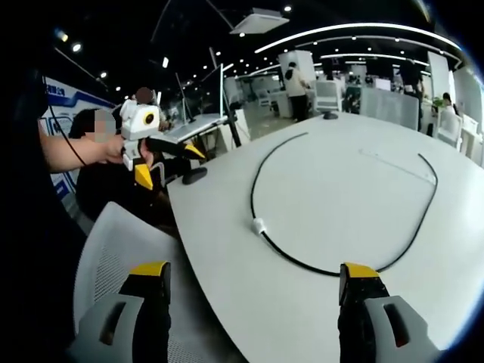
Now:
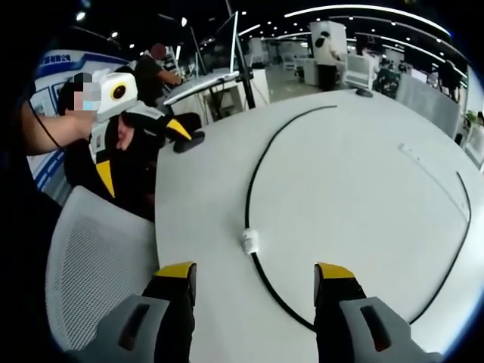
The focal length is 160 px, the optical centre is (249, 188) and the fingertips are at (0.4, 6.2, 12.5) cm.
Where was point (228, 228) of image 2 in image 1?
[240, 222]
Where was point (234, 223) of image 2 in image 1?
[243, 218]
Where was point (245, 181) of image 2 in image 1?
[247, 193]
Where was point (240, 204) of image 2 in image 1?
[246, 207]
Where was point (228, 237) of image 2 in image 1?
[242, 227]
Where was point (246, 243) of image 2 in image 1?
[256, 227]
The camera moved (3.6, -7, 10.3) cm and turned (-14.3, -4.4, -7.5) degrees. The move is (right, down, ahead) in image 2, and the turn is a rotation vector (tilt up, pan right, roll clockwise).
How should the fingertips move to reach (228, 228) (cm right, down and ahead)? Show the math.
In image 1: (240, 222)
Lens distortion: small
Without the rotation = (240, 222) rotated by (14.3, 4.4, 7.5) degrees = (251, 181)
Shift in y = 181 - 228 = -47 px
Pixels from centre = 181 - 188 = -7 px
Depth = (focal length × move down - pixels from centre × move ahead) / shift = (160 × (-7) - (-7) × 10.3) / (-47) = (-1120 - (-72.1)) / (-47) = -1047.9 / (-47) = 22.3 cm
Right of the camera ≈ -3.1 cm
Down from the camera ≈ 5.7 cm
From the fingertips = (right, down, depth) - fingertips = (-3.1, 5.7, 22.3) - (0.4, 6.2, 12.5) = (-3.5, -0.5, 9.8) cm
Between the fingers? no
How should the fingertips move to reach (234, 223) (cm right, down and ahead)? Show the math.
In image 1: (243, 218)
Lens distortion: small
Without the rotation = (243, 218) rotated by (14.3, 4.4, 7.5) degrees = (254, 178)
Shift in y = 178 - 223 = -45 px
Pixels from centre = 178 - 188 = -10 px
Depth = (focal length × move down - pixels from centre × move ahead) / shift = (160 × (-7) - (-10) × 10.3) / (-45) = (-1120 - (-103)) / (-45) = -1017 / (-45) = 22.6 cm
Right of the camera ≈ -2.2 cm
Down from the camera ≈ 5.1 cm
From the fingertips = (right, down, depth) - fingertips = (-2.2, 5.1, 22.6) - (0.4, 6.2, 12.5) = (-2.6, -1.1, 10.1) cm
Between the fingers? no
